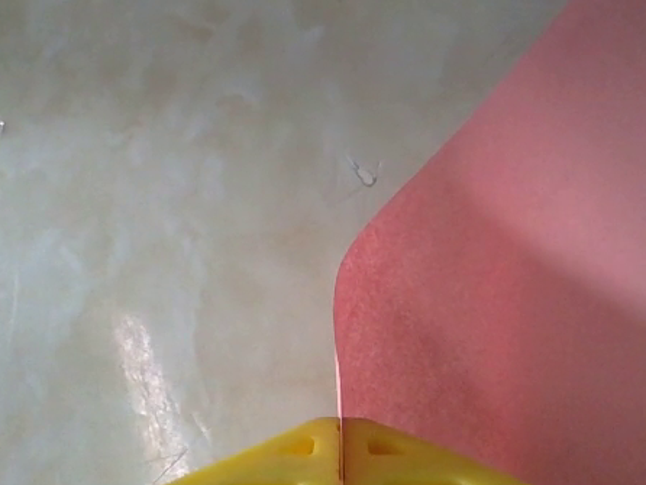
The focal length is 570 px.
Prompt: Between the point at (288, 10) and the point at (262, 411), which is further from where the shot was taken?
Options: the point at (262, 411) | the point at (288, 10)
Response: the point at (288, 10)

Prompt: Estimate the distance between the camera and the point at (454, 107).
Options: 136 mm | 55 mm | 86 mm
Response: 136 mm

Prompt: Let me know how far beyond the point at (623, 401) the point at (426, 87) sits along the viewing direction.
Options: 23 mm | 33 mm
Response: 33 mm

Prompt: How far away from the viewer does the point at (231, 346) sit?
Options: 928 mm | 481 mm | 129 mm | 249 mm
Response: 129 mm

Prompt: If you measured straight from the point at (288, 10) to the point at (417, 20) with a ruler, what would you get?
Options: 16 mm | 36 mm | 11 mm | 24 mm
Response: 36 mm

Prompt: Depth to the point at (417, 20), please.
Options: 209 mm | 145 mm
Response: 145 mm

